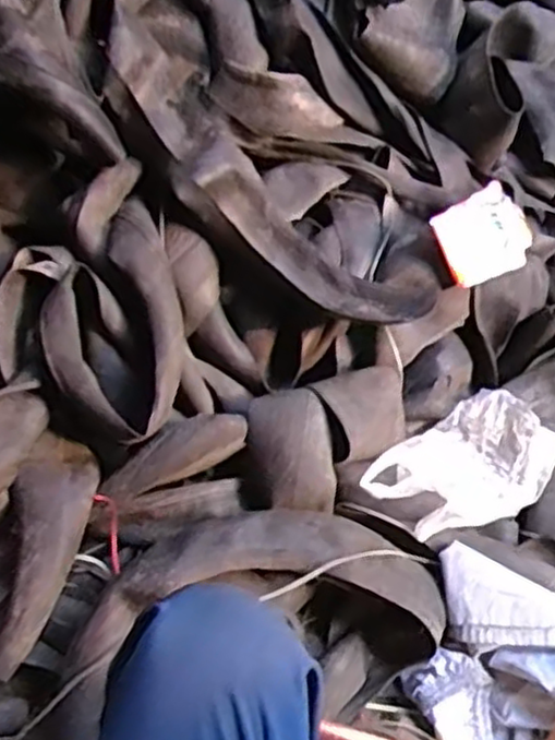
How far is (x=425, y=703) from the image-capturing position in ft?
2.72

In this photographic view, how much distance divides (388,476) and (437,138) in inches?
17.93

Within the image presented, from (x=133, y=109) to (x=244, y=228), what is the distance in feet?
0.59

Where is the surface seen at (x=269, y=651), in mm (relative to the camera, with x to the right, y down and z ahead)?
(-4, 162, 451)

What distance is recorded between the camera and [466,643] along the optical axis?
837mm

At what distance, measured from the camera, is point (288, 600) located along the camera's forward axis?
85.2 centimetres

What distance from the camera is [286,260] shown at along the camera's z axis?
0.96m

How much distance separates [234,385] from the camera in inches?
37.13

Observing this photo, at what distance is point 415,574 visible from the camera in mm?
843

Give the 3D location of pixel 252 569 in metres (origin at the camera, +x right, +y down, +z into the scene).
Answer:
(-0.026, 0.206, 0.818)

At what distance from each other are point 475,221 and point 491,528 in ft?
1.23

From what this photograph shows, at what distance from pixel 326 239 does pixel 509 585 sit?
46.8cm

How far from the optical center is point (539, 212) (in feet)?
3.46

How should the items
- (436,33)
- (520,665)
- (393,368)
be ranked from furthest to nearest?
(436,33)
(393,368)
(520,665)

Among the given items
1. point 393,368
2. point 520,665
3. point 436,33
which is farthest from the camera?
point 436,33

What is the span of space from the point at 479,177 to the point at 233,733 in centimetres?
80.6

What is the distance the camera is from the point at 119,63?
0.94 meters

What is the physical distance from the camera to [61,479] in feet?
2.76

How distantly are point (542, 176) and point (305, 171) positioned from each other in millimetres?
354

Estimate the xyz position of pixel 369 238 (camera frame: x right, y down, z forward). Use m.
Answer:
(0.115, -0.164, 1.005)

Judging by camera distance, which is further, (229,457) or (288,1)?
(288,1)

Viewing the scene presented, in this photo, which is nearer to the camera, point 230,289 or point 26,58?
point 26,58

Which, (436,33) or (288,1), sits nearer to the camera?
(288,1)
